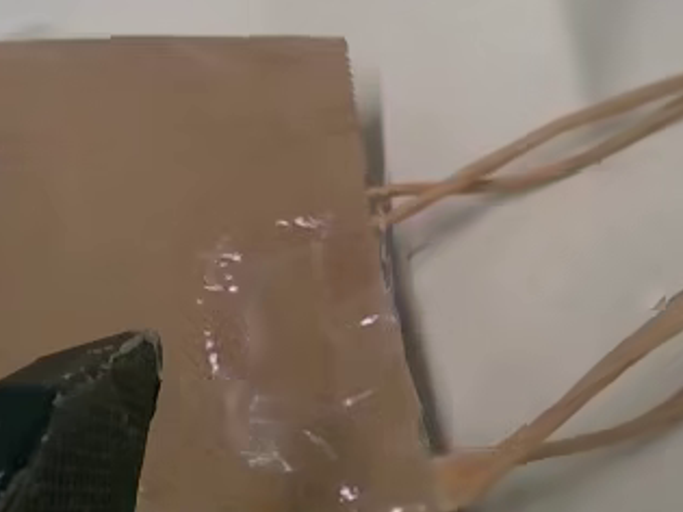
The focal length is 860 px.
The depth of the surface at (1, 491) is 6.6 cm.
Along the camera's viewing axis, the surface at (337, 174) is 18.3 cm out.
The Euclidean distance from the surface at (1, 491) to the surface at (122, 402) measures 2.5 cm.
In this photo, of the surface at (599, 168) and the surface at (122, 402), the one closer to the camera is the surface at (122, 402).
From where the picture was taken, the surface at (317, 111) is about 19.6 cm away.
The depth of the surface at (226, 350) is 15.2 cm.
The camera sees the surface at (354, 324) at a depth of 15.6 cm.
